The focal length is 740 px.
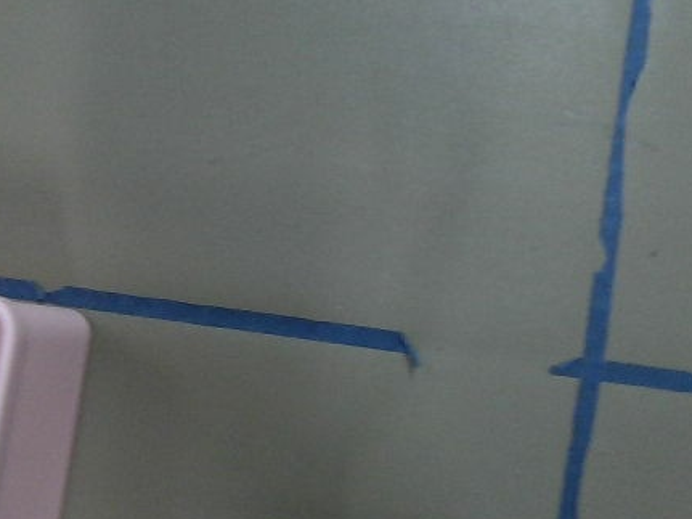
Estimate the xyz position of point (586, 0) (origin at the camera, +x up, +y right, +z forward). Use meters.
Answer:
(0.125, 0.116, 0.365)

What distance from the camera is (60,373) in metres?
0.320

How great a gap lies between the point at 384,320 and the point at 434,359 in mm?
30

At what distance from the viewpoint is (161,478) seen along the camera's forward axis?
1.180 feet

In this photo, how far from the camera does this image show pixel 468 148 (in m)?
0.363

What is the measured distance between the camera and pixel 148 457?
360 millimetres

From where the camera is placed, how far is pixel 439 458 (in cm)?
35.7

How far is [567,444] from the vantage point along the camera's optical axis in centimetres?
35.5

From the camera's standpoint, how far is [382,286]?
36.1 centimetres

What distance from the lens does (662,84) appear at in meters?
0.362

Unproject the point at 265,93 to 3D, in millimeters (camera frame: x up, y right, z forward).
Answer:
(82, -40, 367)

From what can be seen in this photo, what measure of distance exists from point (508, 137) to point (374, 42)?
3.15 inches

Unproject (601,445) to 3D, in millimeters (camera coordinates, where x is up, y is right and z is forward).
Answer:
(-88, 121, 355)

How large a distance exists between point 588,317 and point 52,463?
0.257 m

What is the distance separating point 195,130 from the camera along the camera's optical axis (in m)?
0.367

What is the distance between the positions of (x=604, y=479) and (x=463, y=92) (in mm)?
197

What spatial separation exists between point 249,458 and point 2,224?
0.170 m

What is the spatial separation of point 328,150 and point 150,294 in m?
0.113
